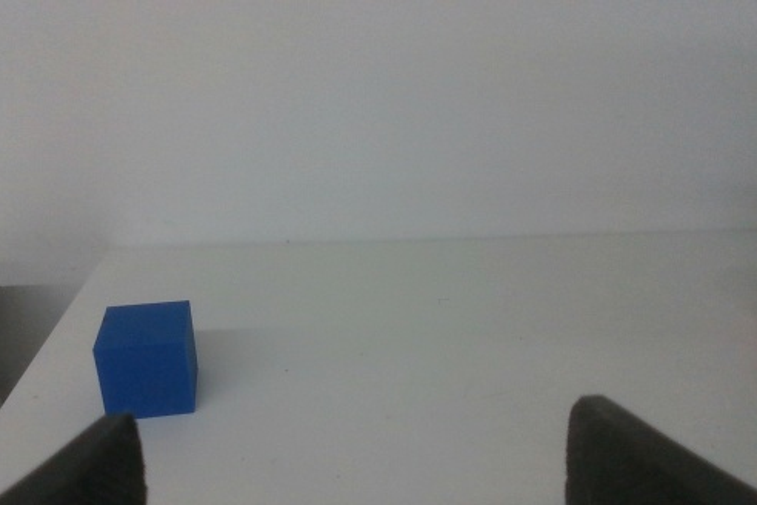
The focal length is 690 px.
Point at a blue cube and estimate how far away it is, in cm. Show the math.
Position in the image: (146, 357)
Opposite edges: (140, 305), (150, 416)
Span in pixels = sqrt((150 - 140)**2 + (416 - 305)**2) = 111 px
Actual span ~ 6.7 cm
Depth = focal length * actual span / span in pixels = 690 * 6.7 / 111 = 41.6 cm
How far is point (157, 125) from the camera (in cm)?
60.7
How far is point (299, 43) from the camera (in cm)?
57.7
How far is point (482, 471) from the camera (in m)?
0.371
